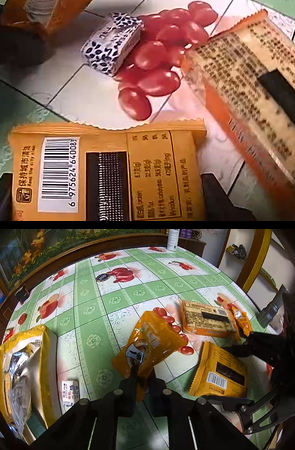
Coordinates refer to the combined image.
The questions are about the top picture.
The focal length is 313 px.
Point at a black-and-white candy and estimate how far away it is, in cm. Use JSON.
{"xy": [113, 47], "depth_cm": 15.4}
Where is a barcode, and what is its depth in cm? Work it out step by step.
Position in the image: (58, 176)
Edge pixels: (40, 174), (78, 175)
Span in pixels = √((78 - 40)² + (175 - 174)²) = 38 px
True span ≈ 1.4 cm
Depth = focal length · true span / span in pixels = 313 · 1.4 / 38 = 11.5 cm
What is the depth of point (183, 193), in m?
0.102
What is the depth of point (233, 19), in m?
0.178
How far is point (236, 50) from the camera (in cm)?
13.7
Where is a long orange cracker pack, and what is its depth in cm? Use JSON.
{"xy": [291, 113], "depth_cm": 11.5}
